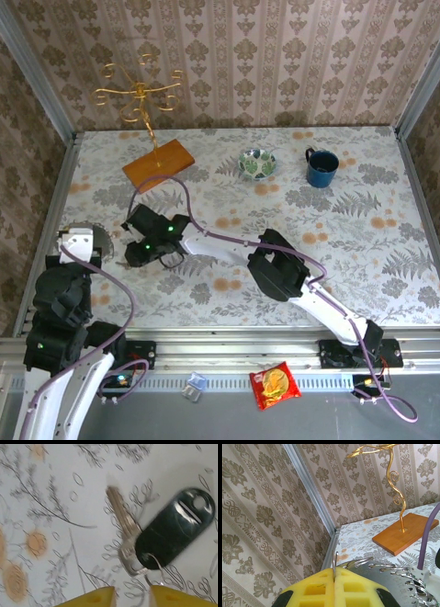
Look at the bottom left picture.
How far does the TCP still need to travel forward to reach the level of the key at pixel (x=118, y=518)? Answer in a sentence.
The fingertips would come level with the key at pixel (x=118, y=518) after a forward move of 0.053 meters.
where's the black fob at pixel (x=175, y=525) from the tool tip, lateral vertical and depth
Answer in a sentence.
Your fingertips get to the black fob at pixel (x=175, y=525) if you move the hand 0.021 meters to the right, 0.012 meters up and 0.035 meters forward.
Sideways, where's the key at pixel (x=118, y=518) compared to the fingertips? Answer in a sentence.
Seen from the wrist camera, the key at pixel (x=118, y=518) is offset from the fingertips by 0.007 meters to the left.
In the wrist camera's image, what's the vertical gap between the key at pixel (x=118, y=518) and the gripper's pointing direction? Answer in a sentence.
In the eye-in-hand camera, the up/down gap between the gripper's aim and the key at pixel (x=118, y=518) is 0.006 meters up.
